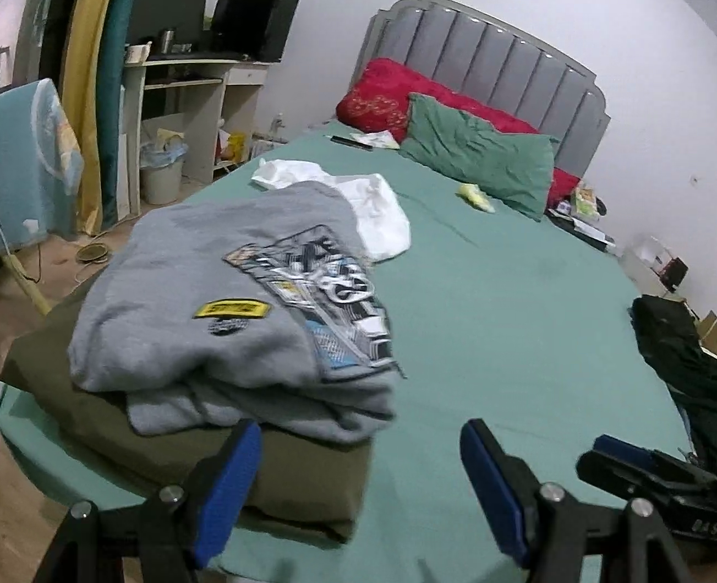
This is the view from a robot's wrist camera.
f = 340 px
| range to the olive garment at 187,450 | 18.2cm. |
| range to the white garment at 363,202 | 60.5cm. |
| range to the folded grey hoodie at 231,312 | 19.6cm. |
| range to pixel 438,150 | 128.8cm. |
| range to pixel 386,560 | 20.2cm. |
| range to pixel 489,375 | 40.2cm. |
